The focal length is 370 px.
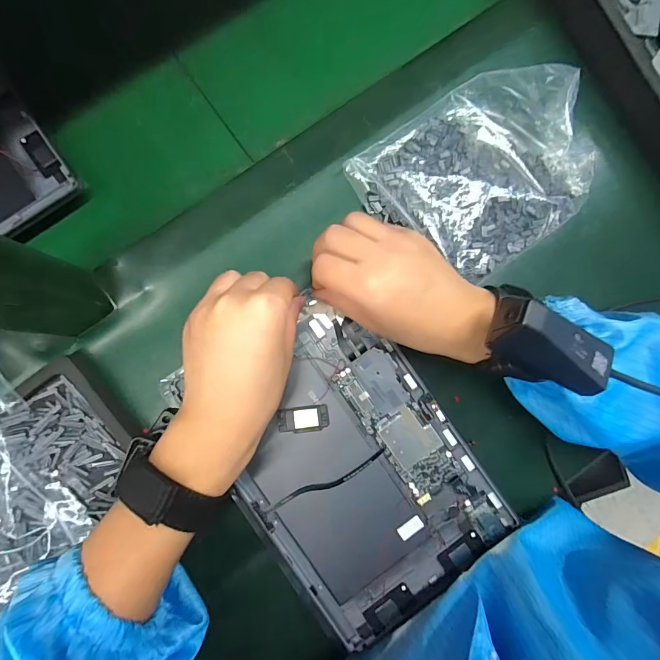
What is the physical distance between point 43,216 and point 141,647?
1.004 ft

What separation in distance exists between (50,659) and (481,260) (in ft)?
1.218

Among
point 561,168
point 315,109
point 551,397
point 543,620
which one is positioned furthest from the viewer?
point 315,109

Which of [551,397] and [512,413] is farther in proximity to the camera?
[512,413]

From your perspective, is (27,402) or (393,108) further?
(393,108)

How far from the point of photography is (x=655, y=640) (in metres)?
0.193

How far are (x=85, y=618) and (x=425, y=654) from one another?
0.633 feet

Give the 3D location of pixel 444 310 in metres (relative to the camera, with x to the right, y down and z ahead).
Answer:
(0.074, -0.013, 0.243)

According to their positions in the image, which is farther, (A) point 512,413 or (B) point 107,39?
(B) point 107,39

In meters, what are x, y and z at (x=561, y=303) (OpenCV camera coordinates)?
(0.164, -0.019, 0.266)

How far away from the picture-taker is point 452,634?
0.236 m

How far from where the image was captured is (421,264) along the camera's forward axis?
9.48 inches

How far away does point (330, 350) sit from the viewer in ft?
0.990

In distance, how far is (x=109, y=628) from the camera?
0.179 metres

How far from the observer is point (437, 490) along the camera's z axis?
0.300m

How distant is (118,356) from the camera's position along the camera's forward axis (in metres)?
0.316

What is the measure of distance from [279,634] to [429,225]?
0.375 m

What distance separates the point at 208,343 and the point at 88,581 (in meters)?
0.131

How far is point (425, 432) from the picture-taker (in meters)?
0.300

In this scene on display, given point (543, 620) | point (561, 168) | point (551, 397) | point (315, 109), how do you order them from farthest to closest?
point (315, 109), point (561, 168), point (551, 397), point (543, 620)

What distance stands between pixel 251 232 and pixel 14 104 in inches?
8.61

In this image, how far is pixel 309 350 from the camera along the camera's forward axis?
0.992ft

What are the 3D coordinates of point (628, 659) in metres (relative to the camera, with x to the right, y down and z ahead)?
(0.154, 0.170, 0.194)
